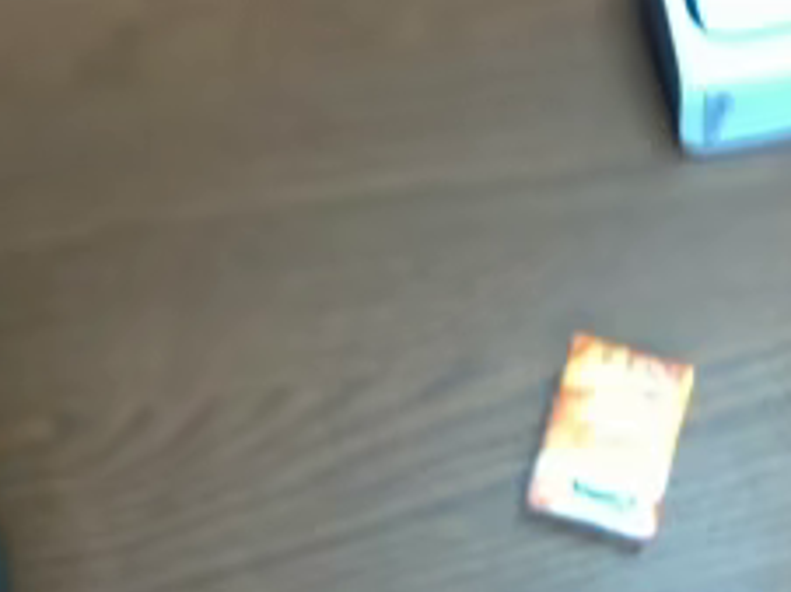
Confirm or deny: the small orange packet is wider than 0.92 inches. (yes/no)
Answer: Yes
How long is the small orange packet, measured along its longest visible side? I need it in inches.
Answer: 2.9
